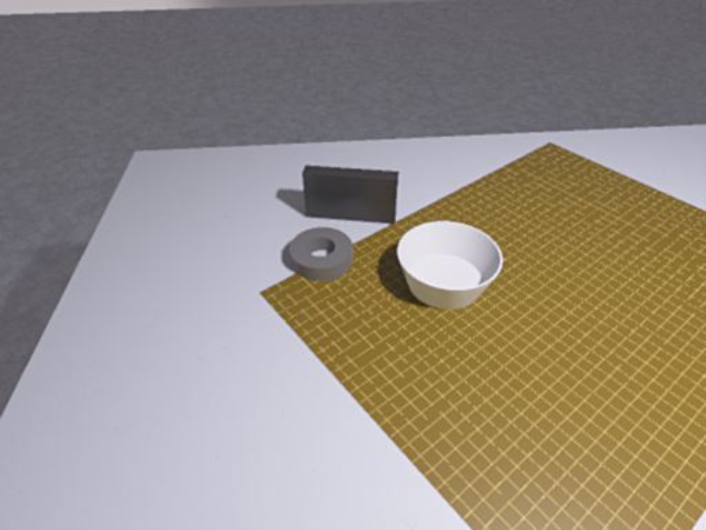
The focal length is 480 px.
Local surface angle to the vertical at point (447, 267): 90°
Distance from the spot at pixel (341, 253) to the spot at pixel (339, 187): 90 mm
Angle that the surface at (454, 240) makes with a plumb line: 18°
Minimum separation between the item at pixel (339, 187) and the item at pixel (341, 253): 40 mm
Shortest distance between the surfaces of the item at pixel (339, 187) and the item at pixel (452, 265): 60 mm
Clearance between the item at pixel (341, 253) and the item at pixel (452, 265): 57 mm
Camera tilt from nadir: 47°
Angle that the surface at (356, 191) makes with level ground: 90°
